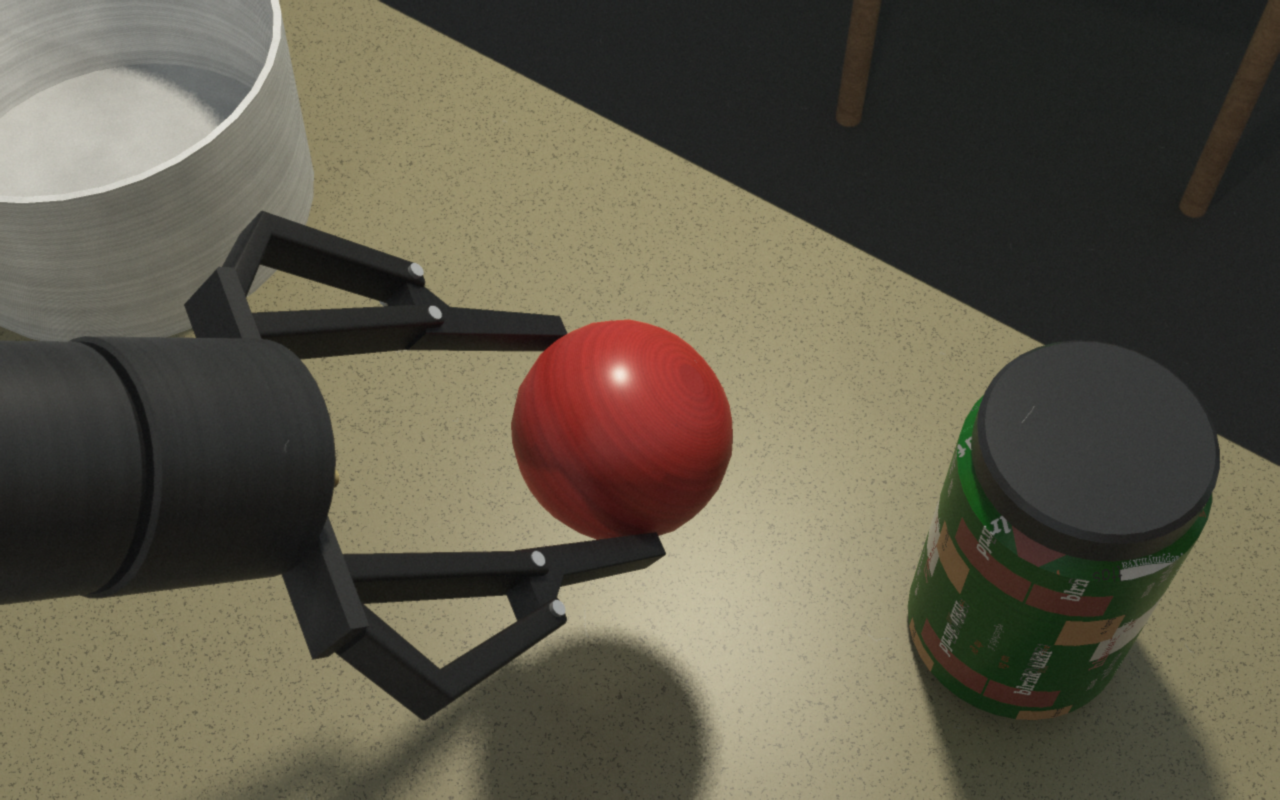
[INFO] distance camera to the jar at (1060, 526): 469 mm
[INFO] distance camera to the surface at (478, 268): 690 mm
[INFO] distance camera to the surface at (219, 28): 722 mm
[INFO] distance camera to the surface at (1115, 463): 480 mm
